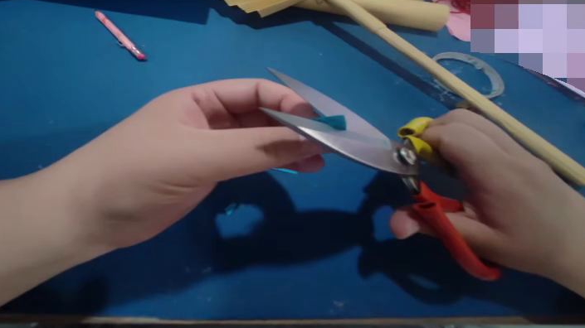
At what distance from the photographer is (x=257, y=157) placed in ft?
0.294

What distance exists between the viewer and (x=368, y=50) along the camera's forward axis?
282mm

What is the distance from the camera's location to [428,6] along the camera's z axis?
0.973 feet

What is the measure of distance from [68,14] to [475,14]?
1.499 ft

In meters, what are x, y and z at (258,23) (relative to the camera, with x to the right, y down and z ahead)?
(-0.036, -0.209, 0.257)

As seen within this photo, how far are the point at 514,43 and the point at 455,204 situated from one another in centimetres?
30.3

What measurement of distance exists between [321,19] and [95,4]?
0.820 ft

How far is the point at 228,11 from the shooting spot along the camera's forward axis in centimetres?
24.9

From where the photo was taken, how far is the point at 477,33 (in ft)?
1.022

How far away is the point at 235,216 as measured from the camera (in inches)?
7.28

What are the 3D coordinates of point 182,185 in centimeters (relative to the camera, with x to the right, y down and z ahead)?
(-3.6, 0.9, 8.5)

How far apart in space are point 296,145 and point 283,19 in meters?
0.272

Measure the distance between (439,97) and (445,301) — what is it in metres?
0.226

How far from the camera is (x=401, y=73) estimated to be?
0.927 feet

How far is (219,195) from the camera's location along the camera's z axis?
0.186m

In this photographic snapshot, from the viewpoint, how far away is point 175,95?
0.103m

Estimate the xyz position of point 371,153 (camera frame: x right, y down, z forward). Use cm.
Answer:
(3.2, -0.6, 11.5)
